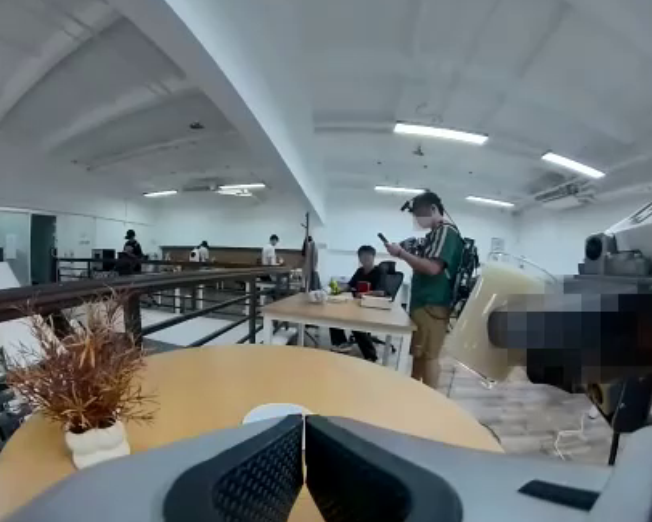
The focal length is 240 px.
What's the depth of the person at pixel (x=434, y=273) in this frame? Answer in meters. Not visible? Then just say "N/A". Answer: Approx. 1.61 metres
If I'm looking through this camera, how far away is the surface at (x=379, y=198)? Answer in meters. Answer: Approx. 5.86 metres
